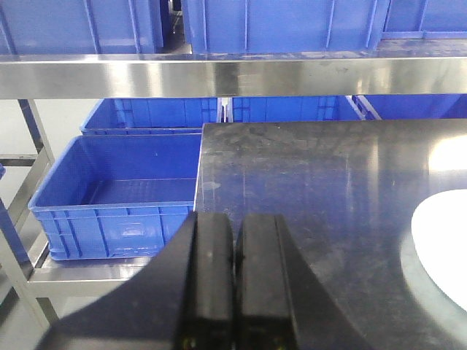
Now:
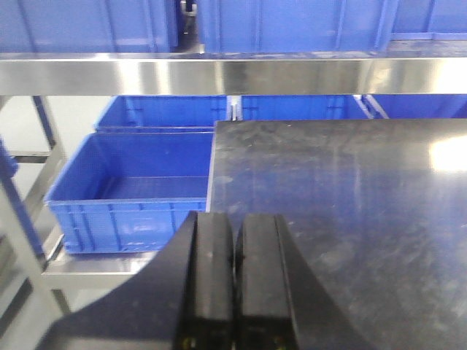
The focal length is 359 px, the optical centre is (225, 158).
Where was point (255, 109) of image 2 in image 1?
[246, 109]
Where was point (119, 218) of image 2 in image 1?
[106, 223]
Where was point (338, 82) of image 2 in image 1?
[328, 83]
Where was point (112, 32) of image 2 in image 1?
[95, 33]
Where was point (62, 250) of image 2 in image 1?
[48, 257]
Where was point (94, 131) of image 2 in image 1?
[81, 134]
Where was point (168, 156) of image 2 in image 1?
[157, 158]
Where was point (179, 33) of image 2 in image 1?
[165, 33]
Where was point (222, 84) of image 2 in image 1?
[210, 86]
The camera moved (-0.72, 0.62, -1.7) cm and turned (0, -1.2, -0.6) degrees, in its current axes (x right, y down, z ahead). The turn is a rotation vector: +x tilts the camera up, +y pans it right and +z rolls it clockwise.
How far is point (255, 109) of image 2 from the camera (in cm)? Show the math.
Same point in image 1: (246, 109)
Lens distortion: small
With the camera's turn undone = (246, 109) rotated by (0, 1.2, 0.6) degrees = (254, 109)
Disparity in x = 254 - 255 = -1 px, too small to triangulate
Estimated depth: about 130.7 cm
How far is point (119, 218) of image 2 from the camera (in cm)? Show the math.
Same point in image 1: (106, 223)
Lens distortion: small
With the camera's turn undone = (106, 223) rotated by (0, 1.2, 0.6) degrees = (114, 221)
Disparity in x = 114 - 119 = -5 px, too small to triangulate
Estimated depth: about 90.3 cm
